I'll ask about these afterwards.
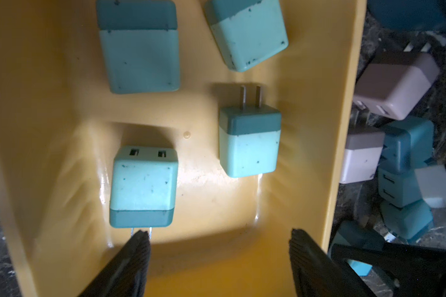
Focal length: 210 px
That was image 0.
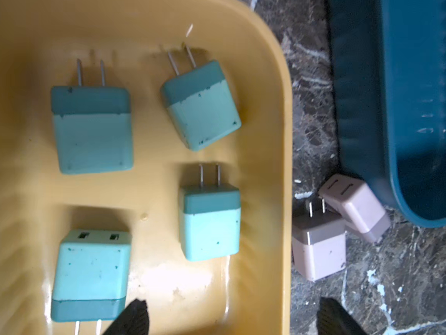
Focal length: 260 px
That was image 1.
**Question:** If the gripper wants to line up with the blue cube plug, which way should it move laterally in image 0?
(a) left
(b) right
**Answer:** a

